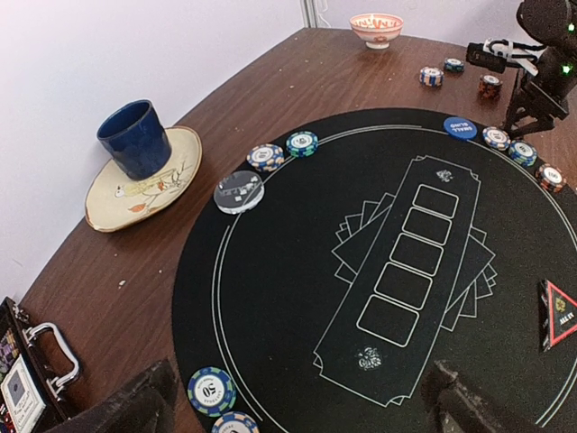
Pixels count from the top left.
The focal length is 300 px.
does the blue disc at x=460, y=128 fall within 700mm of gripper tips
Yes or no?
Yes
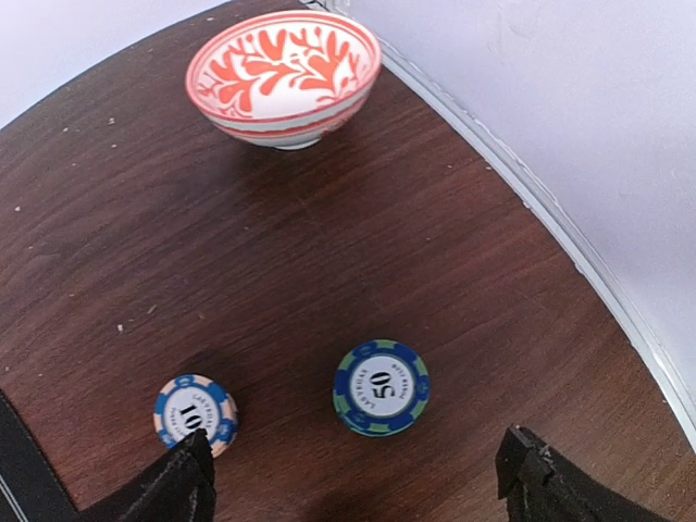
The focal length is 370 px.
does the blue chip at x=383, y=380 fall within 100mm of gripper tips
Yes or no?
Yes
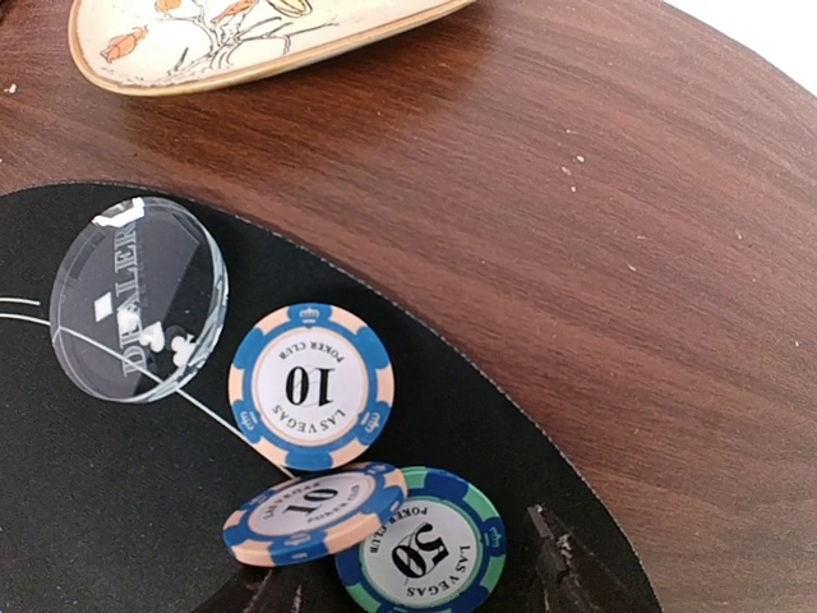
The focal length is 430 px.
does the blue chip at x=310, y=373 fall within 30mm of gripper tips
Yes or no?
No
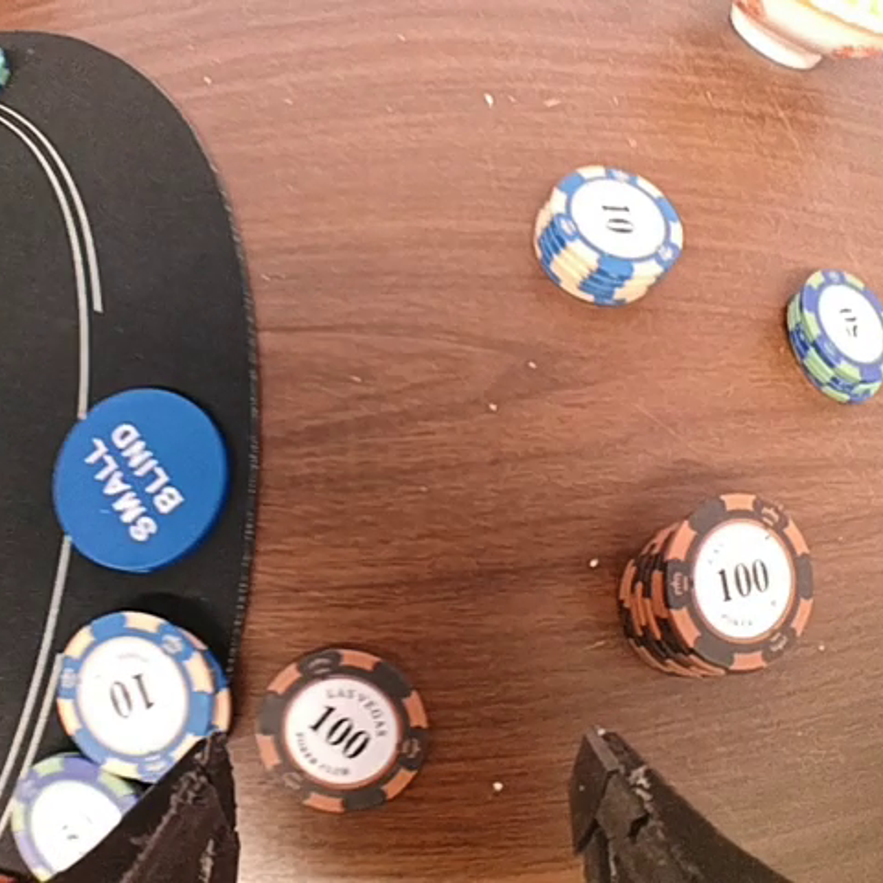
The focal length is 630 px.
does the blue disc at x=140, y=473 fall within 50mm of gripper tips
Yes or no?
No
